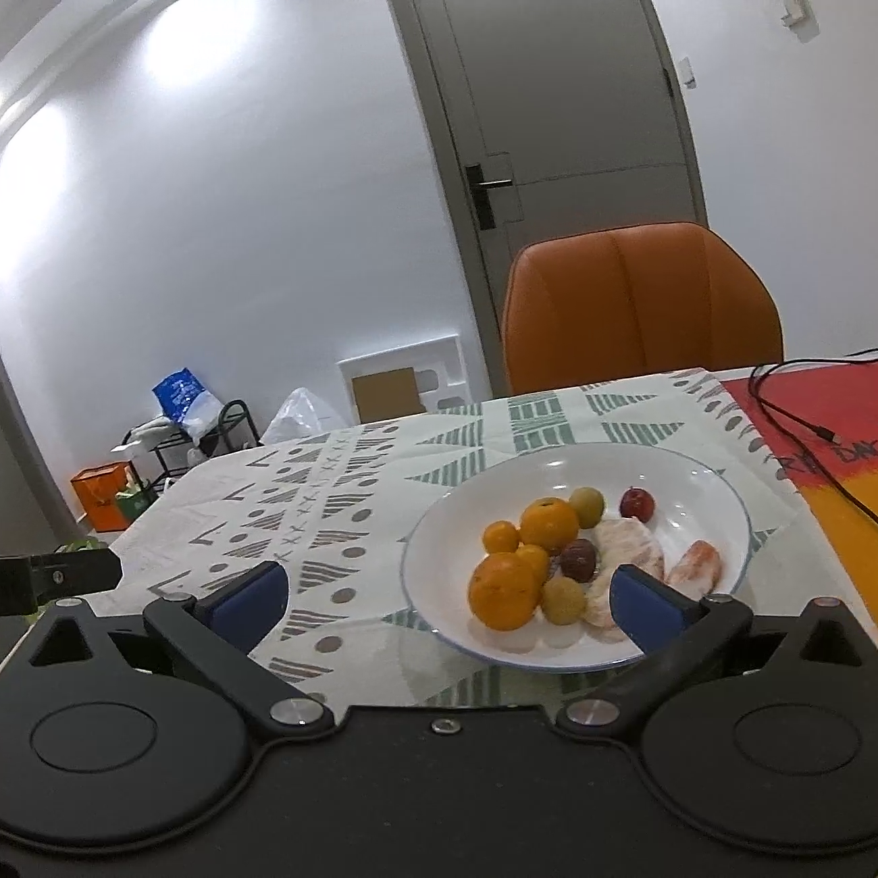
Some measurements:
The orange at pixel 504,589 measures 41 mm across.
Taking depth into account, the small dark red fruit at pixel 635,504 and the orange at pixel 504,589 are 115 mm apart.
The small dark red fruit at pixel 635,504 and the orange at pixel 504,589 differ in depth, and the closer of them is the orange.
